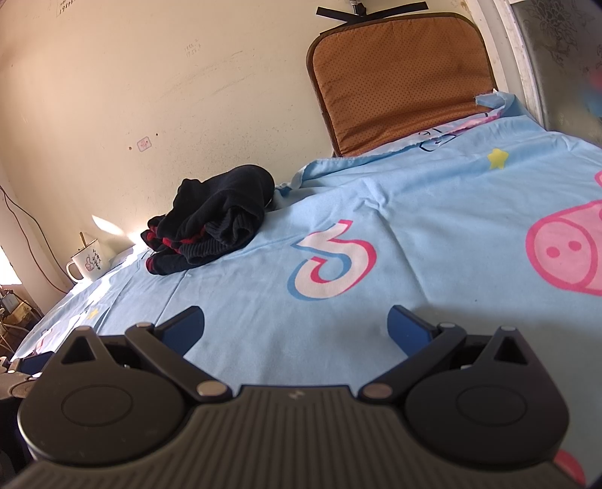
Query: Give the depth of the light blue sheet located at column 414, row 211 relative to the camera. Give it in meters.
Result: 0.207 meters
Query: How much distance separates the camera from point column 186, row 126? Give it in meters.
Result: 0.391 meters
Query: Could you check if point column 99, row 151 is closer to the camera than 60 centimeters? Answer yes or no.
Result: yes
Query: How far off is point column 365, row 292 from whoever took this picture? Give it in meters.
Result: 0.168 meters
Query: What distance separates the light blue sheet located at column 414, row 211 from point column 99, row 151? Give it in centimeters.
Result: 53.4 centimeters
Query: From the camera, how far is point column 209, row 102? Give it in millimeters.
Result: 374 millimeters
